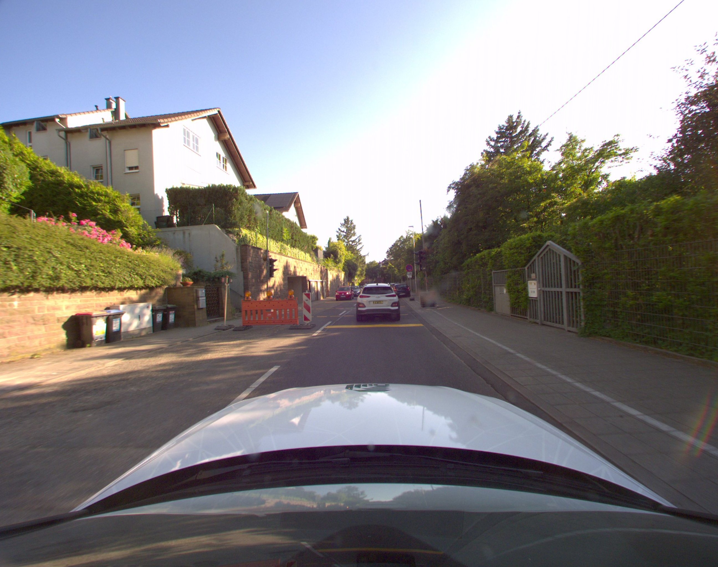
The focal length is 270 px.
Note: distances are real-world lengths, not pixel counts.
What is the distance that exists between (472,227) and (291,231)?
15654 mm

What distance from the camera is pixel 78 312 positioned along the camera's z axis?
7.42m

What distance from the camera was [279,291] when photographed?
19.0 metres

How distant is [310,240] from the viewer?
3102 centimetres

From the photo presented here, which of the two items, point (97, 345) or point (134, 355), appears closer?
point (134, 355)

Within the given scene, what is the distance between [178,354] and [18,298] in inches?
150

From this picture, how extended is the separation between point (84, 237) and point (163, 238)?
8105 mm

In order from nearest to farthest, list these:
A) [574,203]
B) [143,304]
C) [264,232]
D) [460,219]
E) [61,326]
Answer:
[61,326] → [143,304] → [574,203] → [460,219] → [264,232]

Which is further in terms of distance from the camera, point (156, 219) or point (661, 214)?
point (156, 219)

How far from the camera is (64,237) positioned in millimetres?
7356

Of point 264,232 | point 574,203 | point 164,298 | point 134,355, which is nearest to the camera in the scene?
point 134,355

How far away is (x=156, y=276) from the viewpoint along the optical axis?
9.62 m

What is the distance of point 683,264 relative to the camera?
442 centimetres

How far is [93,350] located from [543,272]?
12.2m

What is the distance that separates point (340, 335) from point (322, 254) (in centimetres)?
3089

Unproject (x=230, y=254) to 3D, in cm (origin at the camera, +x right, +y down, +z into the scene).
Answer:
(-740, -150, 1489)

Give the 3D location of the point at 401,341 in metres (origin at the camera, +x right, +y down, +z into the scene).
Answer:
(0.99, 1.55, 7.10)

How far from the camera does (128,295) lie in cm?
896

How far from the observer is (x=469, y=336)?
692cm

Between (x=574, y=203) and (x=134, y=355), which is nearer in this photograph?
(x=134, y=355)

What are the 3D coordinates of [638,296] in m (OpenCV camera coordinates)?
(5.66, 0.30, 5.53)

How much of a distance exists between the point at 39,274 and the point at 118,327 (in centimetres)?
230

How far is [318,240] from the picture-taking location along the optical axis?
36928 millimetres
